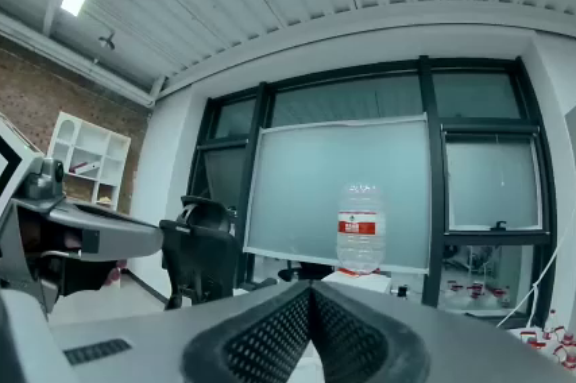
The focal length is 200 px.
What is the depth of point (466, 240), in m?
1.15
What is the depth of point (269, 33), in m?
1.67
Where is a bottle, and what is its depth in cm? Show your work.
Location: (362, 213)
Edge pixels: (337, 228), (385, 228)
Span in the image = 385 − 337 = 48 px
Actual span ≈ 21.4 cm
Distance = focal length × actual span ÷ span in the image = 200 × 21.4 ÷ 48 = 89.2 cm
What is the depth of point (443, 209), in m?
1.23
